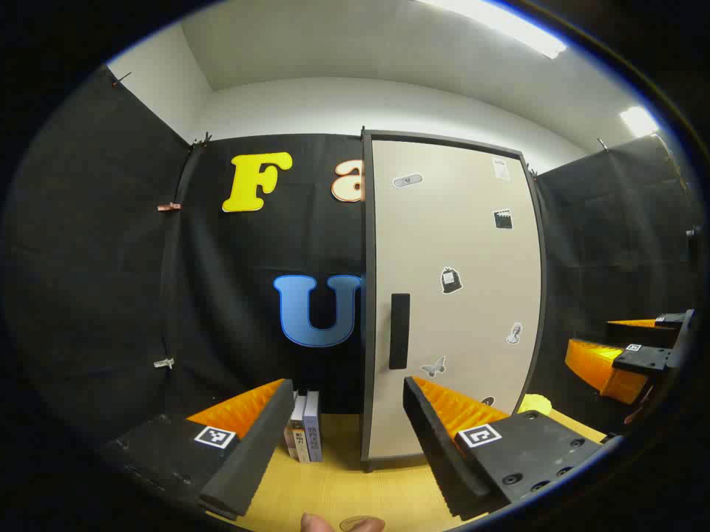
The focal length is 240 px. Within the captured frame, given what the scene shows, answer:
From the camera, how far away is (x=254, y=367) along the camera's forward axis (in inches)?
31.05

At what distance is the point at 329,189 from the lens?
903 millimetres

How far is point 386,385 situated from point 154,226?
99.4 cm

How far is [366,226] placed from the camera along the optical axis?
406 mm

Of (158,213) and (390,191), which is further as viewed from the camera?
(158,213)

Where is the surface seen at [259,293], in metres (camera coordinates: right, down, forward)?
(-0.351, 0.116, 0.820)

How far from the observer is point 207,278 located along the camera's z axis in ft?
2.607

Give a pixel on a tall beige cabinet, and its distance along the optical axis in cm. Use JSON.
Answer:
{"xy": [459, 295], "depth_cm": 39.3}

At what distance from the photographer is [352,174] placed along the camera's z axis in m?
0.929

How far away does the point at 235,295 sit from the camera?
2.666 ft

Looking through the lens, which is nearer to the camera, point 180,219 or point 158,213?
point 158,213

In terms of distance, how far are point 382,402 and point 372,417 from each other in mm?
52

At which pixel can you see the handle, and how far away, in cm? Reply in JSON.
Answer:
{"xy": [399, 330], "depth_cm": 38.1}

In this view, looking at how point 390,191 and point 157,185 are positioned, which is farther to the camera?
point 157,185

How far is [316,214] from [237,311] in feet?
1.713

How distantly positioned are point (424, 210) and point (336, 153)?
0.727 metres

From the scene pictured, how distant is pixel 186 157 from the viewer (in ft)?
2.633

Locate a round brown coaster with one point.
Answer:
(347, 522)

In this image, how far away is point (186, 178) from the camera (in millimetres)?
802

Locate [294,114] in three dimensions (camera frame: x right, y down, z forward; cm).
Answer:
(-29.4, -87.1, 93.9)
